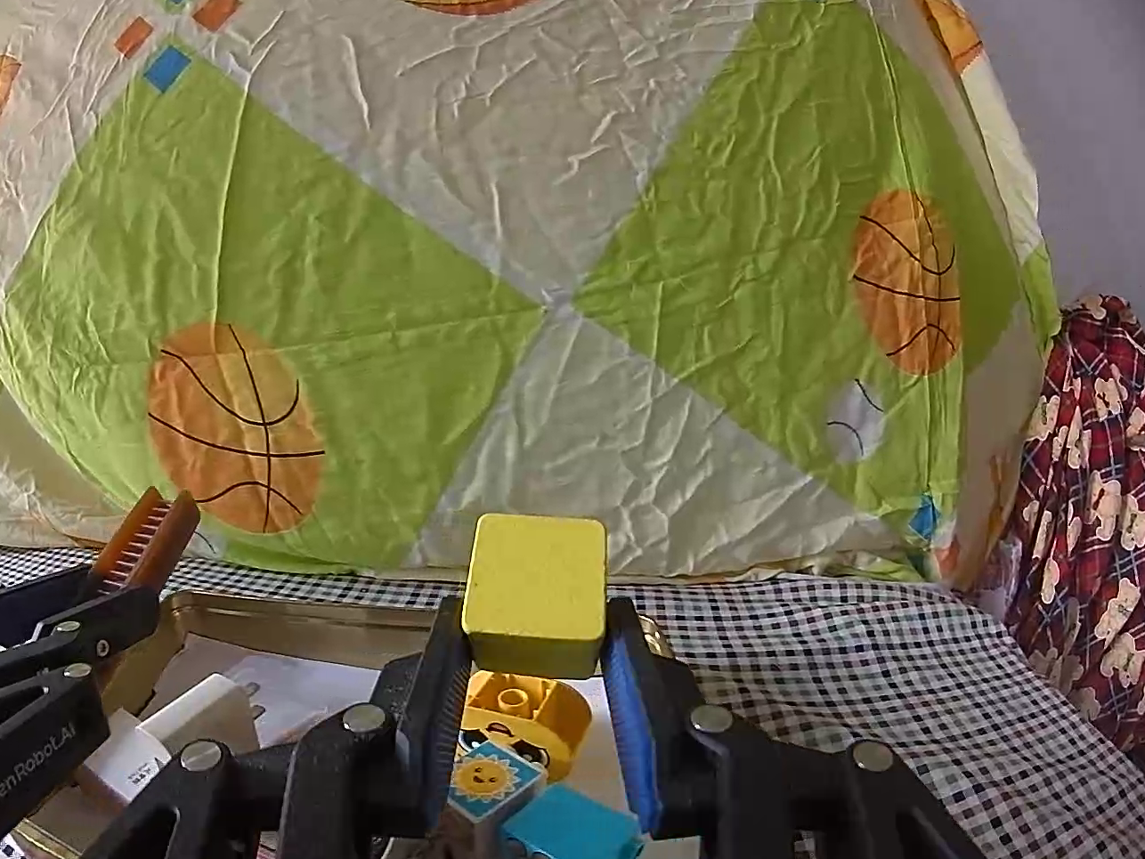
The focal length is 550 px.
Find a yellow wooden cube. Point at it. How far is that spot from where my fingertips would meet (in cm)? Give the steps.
Where the fingertips would meet: pixel (536, 623), depth ≈ 12.9 cm
Yellow wooden cube: pixel (532, 612), depth ≈ 10.8 cm
Forward = object depth − fingertip depth = 10.8 − 12.9 = -2.1 cm
Right of the fingertips ≈ -0.1 cm
Down from the fingertips ≈ -0.8 cm
Straight-line distance = √(forward² + right² + down²) = √((-2.1)² + (-0.1)² + (-0.8)²) = 2.2 cm
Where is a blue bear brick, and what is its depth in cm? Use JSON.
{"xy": [567, 849], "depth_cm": 14.8}
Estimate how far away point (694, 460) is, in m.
0.387
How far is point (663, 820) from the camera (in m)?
0.062
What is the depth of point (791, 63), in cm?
31.7
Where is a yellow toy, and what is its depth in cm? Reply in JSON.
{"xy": [532, 717], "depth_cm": 21.9}
